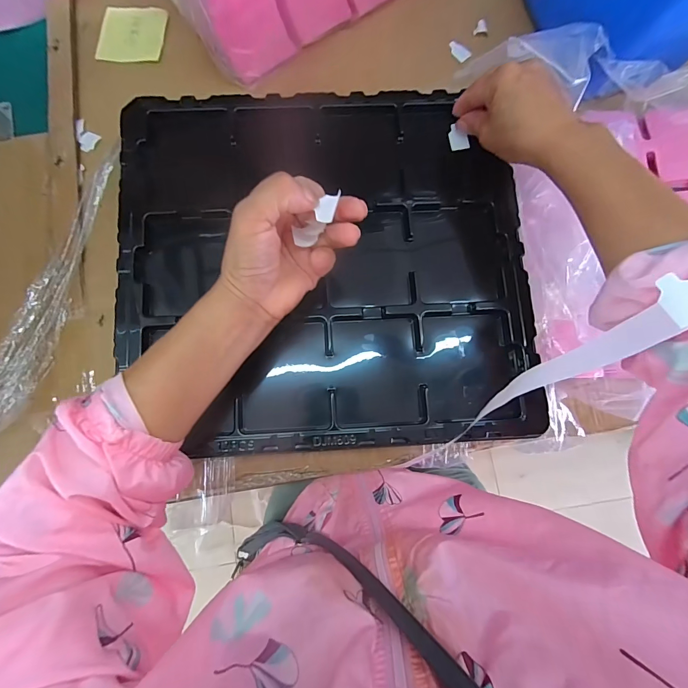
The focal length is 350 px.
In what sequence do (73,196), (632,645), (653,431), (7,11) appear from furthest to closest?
(7,11) → (73,196) → (653,431) → (632,645)

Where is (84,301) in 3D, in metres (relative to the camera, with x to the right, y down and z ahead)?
(-0.265, -0.043, 0.344)

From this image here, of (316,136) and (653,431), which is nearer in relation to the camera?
(653,431)

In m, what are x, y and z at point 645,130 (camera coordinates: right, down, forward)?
(0.334, -0.239, 0.420)

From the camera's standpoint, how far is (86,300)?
34.5 cm

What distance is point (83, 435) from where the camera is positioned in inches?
7.90

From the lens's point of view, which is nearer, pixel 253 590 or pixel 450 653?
pixel 450 653

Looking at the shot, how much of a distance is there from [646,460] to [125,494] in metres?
0.326

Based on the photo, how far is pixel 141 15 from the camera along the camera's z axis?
41.6 cm

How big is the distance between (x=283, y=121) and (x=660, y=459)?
1.286 ft

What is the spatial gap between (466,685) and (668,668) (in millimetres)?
86

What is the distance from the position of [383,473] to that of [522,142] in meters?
0.349

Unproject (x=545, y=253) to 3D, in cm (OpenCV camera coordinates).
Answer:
(18.4, -8.4, 34.2)

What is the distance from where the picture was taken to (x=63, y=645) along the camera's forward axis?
0.515 ft

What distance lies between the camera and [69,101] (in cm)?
37.8

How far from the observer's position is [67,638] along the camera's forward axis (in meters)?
0.159

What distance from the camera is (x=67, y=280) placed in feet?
1.129

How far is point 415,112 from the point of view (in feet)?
1.168

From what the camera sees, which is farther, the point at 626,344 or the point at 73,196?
the point at 73,196

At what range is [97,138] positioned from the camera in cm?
37.8

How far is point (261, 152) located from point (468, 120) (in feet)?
0.648

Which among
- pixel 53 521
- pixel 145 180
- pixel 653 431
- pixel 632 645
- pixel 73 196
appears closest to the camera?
pixel 632 645

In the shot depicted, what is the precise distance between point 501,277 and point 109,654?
376mm
